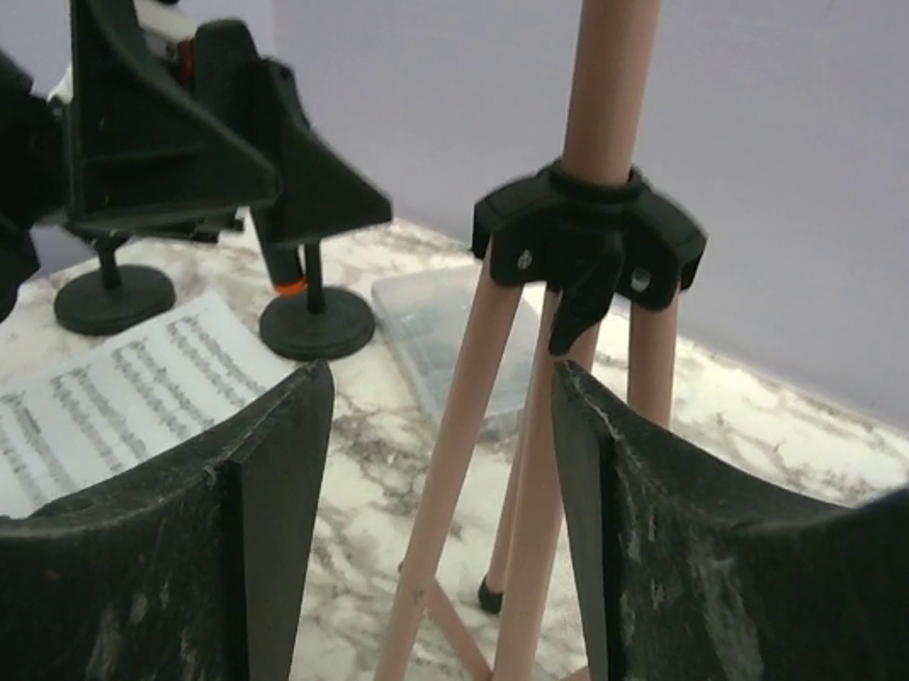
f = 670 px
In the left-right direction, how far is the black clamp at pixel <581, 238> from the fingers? 1.4 inches to the right or so.
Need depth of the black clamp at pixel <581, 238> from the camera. Estimated at 6.8 inches.
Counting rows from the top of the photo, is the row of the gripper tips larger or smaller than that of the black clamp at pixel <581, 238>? The row number is larger for the gripper tips.
